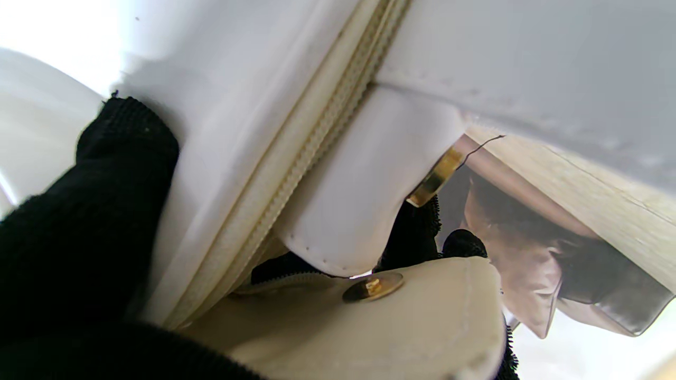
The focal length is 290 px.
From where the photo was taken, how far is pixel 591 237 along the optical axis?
425 millimetres

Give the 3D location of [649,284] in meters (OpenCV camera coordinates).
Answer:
(0.482, 0.127, 0.425)

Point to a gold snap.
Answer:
(373, 286)

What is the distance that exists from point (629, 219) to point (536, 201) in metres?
0.155

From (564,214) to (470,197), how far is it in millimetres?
141

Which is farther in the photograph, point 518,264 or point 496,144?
point 518,264

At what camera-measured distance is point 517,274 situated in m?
0.436

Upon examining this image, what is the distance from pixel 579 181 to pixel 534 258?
0.676 ft

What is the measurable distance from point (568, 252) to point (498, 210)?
12.3cm

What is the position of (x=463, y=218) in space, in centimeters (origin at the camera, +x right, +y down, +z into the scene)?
(20.1, 2.8, 43.4)

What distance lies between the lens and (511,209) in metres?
0.429

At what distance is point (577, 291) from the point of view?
1.422ft

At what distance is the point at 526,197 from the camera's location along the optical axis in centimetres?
42.6

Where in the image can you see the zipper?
(300,160)

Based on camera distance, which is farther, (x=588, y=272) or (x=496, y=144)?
(x=588, y=272)

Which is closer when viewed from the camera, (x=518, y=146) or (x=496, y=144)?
(x=518, y=146)

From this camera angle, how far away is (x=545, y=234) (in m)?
0.429

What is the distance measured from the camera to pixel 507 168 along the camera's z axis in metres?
0.422

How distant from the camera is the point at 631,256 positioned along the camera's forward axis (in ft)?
1.307
